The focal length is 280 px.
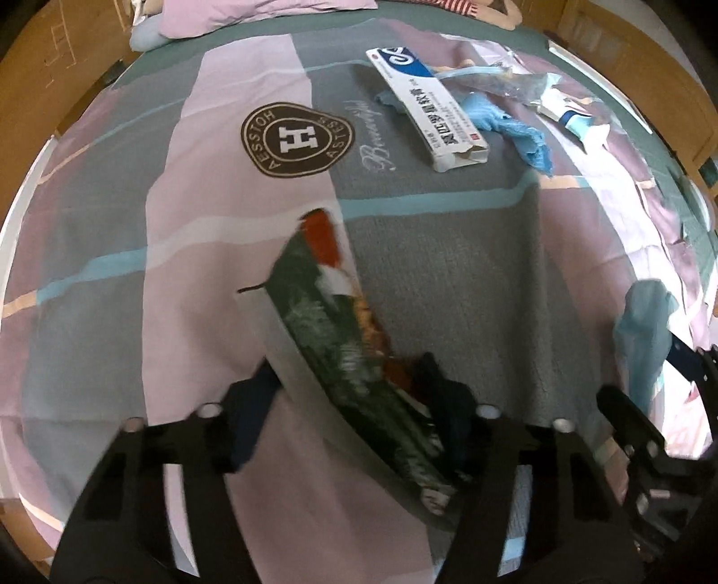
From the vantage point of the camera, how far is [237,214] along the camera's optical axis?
0.15m

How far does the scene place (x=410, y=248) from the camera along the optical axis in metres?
0.14

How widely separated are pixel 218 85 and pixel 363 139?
0.627 ft

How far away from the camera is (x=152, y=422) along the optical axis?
0.336ft

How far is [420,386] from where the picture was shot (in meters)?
0.10

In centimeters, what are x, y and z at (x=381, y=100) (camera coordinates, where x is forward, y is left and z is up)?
(19.3, -2.9, 15.9)

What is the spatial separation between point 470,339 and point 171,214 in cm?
18.9

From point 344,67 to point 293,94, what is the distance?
0.269 feet

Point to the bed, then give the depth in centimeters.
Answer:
(448, 279), 13.7 centimeters

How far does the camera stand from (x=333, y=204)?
0.497 ft

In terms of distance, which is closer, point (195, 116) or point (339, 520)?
point (339, 520)

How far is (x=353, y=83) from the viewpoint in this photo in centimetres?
20.8

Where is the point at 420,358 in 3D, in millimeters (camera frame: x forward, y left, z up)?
(118, -32, -31)

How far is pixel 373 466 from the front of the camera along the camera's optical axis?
0.09 meters

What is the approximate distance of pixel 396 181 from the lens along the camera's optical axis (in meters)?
0.16

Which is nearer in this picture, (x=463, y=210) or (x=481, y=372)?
(x=481, y=372)

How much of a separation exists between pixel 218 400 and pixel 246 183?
0.13m

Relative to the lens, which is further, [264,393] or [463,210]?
[463,210]

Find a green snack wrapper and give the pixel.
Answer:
(340, 351)
